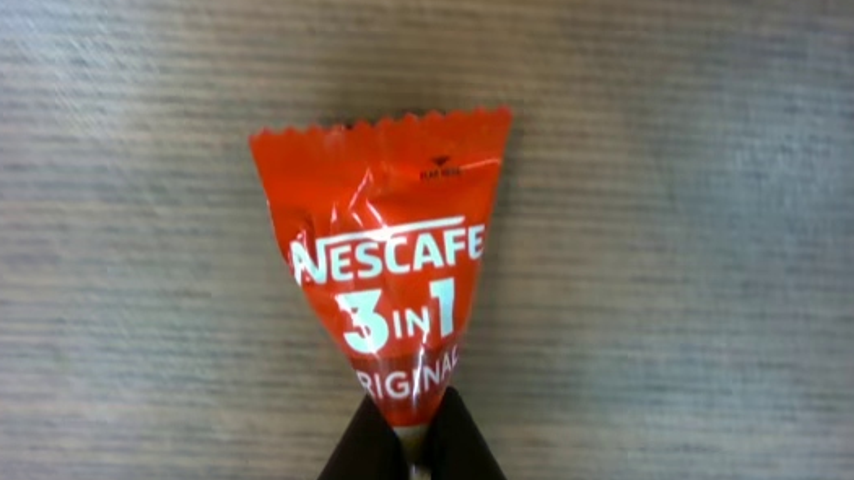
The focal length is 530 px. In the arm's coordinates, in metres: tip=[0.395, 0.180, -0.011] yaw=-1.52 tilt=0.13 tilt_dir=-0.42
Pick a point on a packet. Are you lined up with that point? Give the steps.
Packet: at (378, 187)
Going straight down, the gripper lands at: (412, 398)
Offset right in the image ≈ -0.006 m
Offset up in the image ≈ 0.044 m
Image right, in the arm's axes = (cos(yaw), sin(yaw)) = (cos(-1.52), sin(-1.52)) = (0.051, -0.999)
Image up, in the arm's axes = (-sin(yaw), cos(yaw)) = (0.999, 0.051)
Move = offset right · image right + offset up · image up = -0.006 · (0.051, -0.999) + 0.044 · (0.999, 0.051) = (0.044, 0.008) m
Target = tip + move = (0.395, 0.180) + (0.044, 0.008) = (0.439, 0.188) m
Distance to move = √(0.044² + 0.008²) = 0.045 m
Lined up (within 0.02 m)? 0.045 ≥ 0.02, so no
